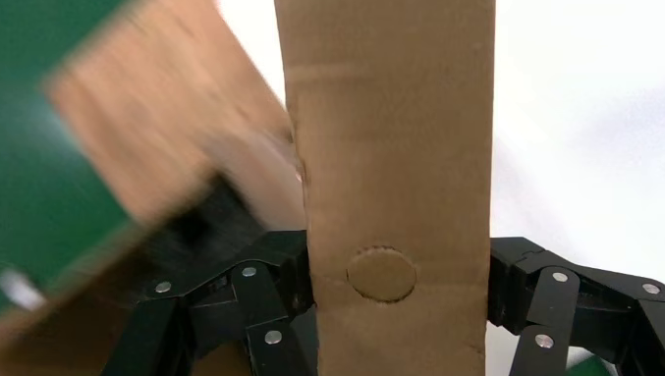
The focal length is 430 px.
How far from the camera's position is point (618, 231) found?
380 mm

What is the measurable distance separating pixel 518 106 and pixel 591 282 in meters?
0.295

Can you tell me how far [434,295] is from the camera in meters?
0.130

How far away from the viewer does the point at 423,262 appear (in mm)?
127

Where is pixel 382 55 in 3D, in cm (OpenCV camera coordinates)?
(1.3, -3.5, 11.4)

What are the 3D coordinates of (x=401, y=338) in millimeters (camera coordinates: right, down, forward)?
(22, 48, 135)

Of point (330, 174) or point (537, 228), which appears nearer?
point (330, 174)

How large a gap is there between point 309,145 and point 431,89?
37 mm

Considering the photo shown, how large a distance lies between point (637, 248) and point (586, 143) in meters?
0.112

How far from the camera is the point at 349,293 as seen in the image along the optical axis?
133mm

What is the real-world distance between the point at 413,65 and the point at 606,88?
330 millimetres

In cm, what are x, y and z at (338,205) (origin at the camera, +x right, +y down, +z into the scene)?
(0.2, 0.5, 12.6)

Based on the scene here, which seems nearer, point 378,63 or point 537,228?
point 378,63

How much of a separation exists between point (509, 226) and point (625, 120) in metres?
0.134

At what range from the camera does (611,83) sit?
1.171ft

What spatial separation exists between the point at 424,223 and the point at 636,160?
344 millimetres

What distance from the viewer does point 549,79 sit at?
0.363 m

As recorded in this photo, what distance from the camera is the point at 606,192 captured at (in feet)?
1.230

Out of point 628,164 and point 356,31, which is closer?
point 356,31

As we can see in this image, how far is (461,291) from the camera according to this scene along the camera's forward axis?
0.128m

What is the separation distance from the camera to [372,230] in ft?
0.416
